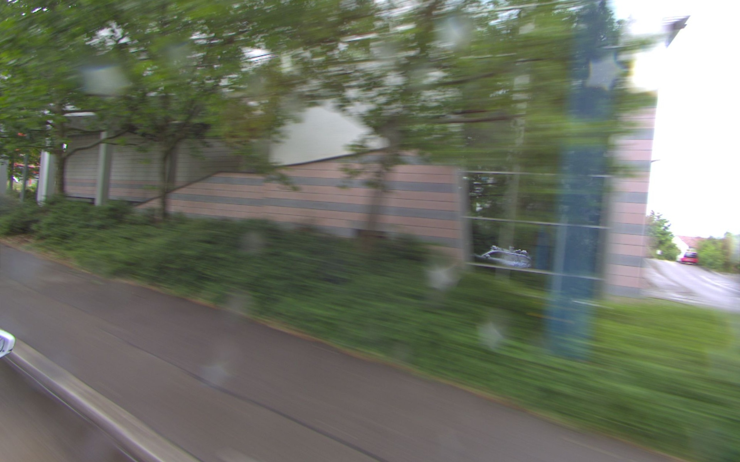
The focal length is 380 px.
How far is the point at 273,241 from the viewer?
6.12m

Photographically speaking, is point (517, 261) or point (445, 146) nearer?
point (445, 146)

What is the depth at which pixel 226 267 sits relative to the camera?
245 inches

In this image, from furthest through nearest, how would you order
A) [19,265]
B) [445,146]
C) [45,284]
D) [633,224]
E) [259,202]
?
[259,202]
[633,224]
[19,265]
[45,284]
[445,146]

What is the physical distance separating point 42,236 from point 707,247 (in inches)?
2275

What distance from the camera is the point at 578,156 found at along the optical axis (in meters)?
3.82

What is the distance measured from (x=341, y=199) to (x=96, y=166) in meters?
23.3

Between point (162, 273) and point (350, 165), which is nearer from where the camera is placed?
point (162, 273)

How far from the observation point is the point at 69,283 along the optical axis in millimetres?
6269

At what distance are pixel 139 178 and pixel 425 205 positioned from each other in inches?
793

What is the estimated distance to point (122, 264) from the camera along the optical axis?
7.03 meters

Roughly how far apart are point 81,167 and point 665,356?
34160mm

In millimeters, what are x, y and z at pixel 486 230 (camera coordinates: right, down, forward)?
(3311, -291, 10949)

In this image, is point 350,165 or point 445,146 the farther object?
point 350,165

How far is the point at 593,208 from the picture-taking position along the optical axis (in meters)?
3.74

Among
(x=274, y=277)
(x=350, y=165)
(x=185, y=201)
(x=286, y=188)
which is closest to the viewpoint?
(x=274, y=277)

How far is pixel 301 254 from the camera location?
238 inches

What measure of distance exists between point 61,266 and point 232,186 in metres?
7.93

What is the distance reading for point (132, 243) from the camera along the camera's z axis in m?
8.13

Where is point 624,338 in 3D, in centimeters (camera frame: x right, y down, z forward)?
(307, 114, 462)

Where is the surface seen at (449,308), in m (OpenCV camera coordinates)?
(0.95, 0.78, 4.62)

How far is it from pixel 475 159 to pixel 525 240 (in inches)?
278

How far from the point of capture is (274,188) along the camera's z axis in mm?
13119
